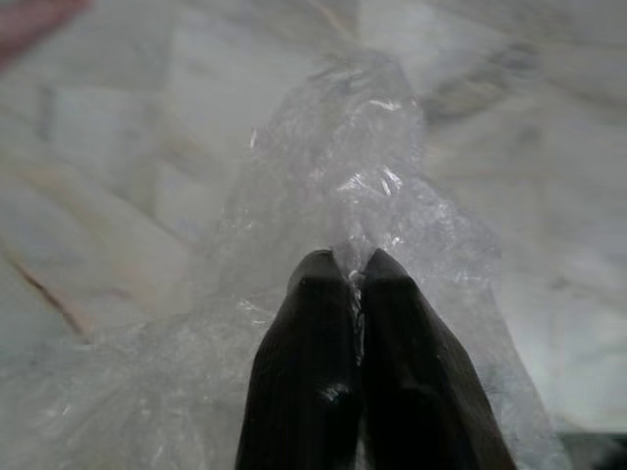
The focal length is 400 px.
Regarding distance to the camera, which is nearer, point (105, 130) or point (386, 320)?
point (386, 320)

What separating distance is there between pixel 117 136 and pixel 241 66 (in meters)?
0.31

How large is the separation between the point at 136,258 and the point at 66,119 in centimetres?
34.1

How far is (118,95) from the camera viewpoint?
858mm

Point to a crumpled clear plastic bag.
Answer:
(372, 157)

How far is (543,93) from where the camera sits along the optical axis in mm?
863

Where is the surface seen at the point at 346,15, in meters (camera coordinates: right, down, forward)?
(0.066, -0.483, 0.882)

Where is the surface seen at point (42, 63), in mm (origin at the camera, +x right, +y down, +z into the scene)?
(-590, -363, 852)

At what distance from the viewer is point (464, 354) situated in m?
0.07

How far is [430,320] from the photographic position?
67 mm

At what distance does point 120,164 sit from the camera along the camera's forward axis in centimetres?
84.0

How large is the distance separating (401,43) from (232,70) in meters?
0.37

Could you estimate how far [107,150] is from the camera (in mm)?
844

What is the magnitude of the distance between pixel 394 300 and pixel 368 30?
929 millimetres

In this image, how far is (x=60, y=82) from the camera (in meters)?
0.85

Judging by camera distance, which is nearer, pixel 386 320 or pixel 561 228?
pixel 386 320

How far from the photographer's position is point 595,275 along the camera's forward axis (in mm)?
809
